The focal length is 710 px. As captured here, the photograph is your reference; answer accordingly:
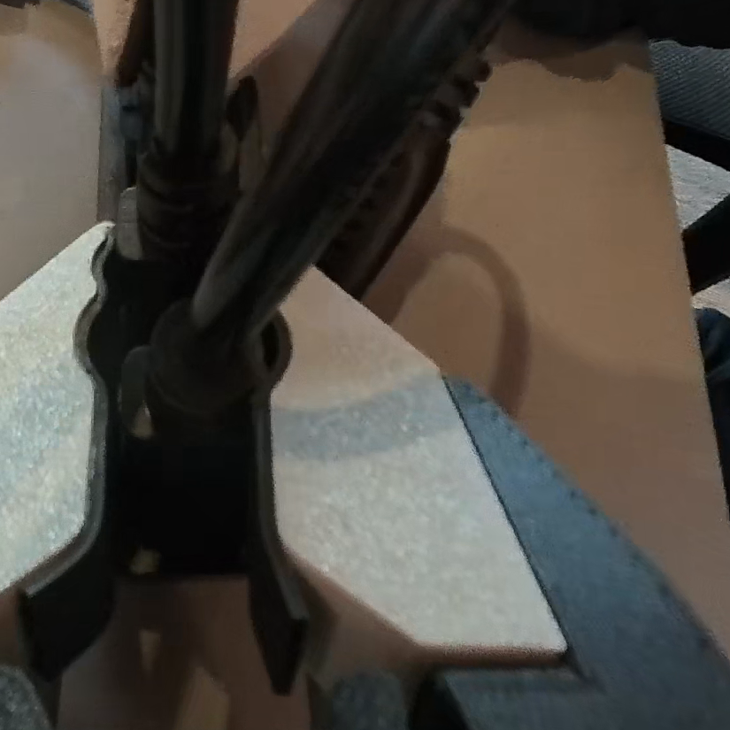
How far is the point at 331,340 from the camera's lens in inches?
4.07

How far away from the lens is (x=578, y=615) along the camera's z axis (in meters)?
0.075

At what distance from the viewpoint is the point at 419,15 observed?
5.0 centimetres

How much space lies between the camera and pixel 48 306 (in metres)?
0.099

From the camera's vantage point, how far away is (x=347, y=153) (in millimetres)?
58

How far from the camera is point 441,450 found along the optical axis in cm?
9.0

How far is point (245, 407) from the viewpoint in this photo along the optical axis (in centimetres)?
9.7

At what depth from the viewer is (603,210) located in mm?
269

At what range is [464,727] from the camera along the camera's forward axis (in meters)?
0.065
